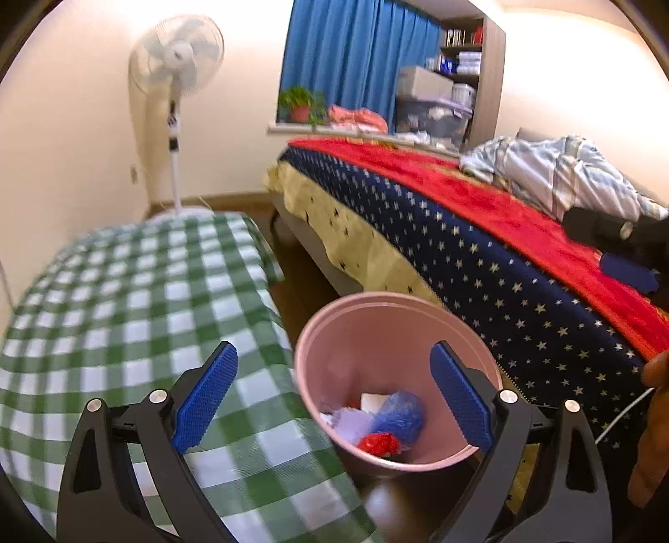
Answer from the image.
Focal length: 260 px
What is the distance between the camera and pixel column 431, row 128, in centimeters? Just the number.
189.0
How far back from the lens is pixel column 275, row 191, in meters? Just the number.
1.085
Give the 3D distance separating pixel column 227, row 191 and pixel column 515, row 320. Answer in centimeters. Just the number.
153.8
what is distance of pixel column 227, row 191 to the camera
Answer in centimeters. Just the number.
140.4
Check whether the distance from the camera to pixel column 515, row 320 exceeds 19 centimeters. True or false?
true
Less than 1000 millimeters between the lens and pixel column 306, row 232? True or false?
true
